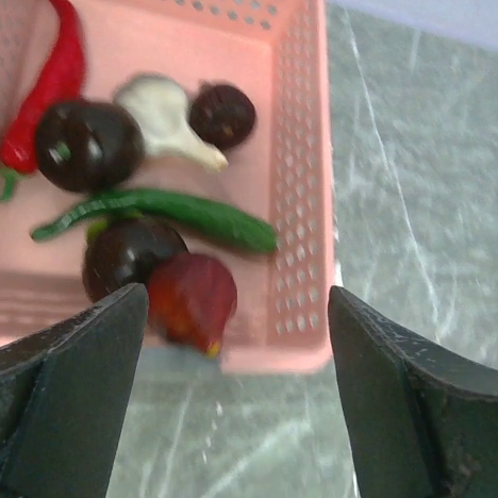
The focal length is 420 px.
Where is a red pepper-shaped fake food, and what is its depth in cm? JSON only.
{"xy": [192, 287], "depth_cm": 20.9}
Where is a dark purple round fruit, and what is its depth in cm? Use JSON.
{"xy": [222, 117], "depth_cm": 29.1}
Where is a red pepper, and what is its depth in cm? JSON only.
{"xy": [61, 78], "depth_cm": 27.8}
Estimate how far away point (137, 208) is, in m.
0.268
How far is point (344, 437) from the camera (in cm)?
30.3
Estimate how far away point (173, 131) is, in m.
0.293
